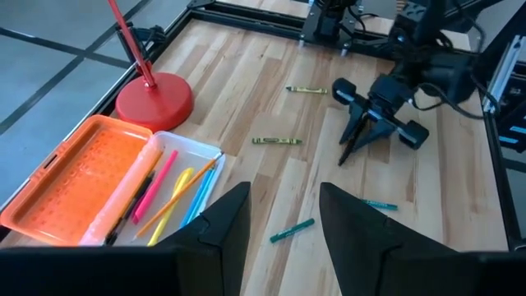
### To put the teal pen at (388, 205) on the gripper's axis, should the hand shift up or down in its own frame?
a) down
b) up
a

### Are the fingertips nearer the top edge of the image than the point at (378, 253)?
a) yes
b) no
a

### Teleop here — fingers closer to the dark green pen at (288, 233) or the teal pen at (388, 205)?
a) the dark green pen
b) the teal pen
a

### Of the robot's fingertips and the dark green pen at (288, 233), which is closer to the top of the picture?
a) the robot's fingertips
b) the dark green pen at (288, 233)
a

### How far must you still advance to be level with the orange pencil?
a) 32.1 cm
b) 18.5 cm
a

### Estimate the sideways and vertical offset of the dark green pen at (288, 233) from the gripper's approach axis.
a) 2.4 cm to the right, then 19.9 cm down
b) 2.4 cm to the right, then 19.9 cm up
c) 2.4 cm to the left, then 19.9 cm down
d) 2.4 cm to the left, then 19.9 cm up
a

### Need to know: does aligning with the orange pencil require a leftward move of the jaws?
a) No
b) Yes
b

